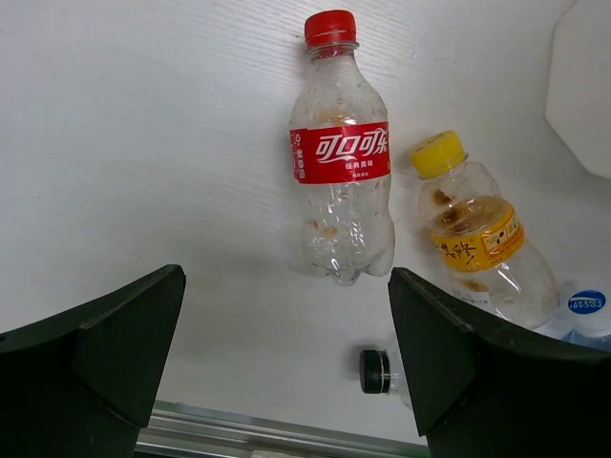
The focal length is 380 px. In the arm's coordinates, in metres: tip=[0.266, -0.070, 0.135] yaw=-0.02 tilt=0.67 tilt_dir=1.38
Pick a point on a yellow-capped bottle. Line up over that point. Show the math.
Yellow-capped bottle: pixel (499, 274)
Spot straight below the gripper: (269, 217)
Gap right in the picture ≈ 0.147 m
Gap up in the picture ≈ -0.032 m
Picture right, in the arm's axes = (cos(yaw), sin(yaw)) = (cos(-0.02), sin(-0.02)) = (1.000, -0.020)
Picture up, in the arm's axes = (-sin(yaw), cos(yaw)) = (0.020, 1.000)
Move = gap right · picture right + gap up · picture up = 0.147 · (1.000, -0.020) + (-0.032) · (0.020, 1.000) = (0.146, -0.035) m
Goal = tip + move = (0.266, -0.070) + (0.146, -0.035) = (0.412, -0.105) m
Length of the move = √(0.146² + (-0.035)²) = 0.150 m
Lined up before moving (within 0.02 m)? 0.150 ≥ 0.02, so no
